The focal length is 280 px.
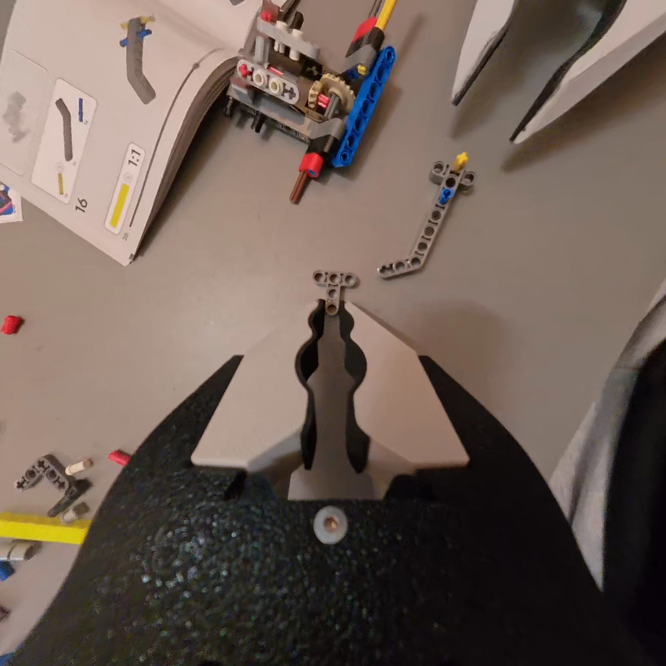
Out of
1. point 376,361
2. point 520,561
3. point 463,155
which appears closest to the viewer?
point 520,561

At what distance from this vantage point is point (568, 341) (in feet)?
0.496

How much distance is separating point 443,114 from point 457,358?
0.439 ft

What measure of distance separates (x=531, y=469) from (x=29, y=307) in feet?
0.784

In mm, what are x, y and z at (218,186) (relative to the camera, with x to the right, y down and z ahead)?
(-64, -82, 156)

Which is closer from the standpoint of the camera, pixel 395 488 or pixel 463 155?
pixel 395 488

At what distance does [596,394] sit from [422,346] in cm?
9.7

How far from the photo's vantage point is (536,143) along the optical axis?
0.498 ft

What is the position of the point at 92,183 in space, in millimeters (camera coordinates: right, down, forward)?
(-127, -79, 148)

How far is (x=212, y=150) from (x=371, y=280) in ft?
0.375

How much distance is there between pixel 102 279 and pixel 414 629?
196 millimetres

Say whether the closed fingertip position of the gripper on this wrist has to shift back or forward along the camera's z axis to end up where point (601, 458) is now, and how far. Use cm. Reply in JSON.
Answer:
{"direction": "forward", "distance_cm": 4.2}

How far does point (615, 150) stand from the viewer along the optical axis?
15.1 centimetres

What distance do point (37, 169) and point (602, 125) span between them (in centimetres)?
30.6

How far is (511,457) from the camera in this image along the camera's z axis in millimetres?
65

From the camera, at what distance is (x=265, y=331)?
0.508ft

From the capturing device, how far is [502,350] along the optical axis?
15.2 centimetres

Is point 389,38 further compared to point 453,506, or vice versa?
point 389,38

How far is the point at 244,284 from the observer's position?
0.155 meters

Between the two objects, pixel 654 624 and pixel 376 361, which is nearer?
pixel 376 361

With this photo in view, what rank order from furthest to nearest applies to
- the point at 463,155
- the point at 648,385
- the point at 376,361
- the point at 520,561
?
the point at 648,385
the point at 463,155
the point at 376,361
the point at 520,561

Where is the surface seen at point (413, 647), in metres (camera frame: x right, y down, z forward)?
(0.011, 0.042, 0.038)

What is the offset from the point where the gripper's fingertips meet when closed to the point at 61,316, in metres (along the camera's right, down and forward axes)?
(-0.152, 0.005, 0.004)

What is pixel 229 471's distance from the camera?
0.205 feet

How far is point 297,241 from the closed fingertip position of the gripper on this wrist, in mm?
41

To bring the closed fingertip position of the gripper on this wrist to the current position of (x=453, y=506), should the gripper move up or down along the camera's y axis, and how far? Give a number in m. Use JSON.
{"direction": "down", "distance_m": 0.049}

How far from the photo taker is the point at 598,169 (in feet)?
0.495
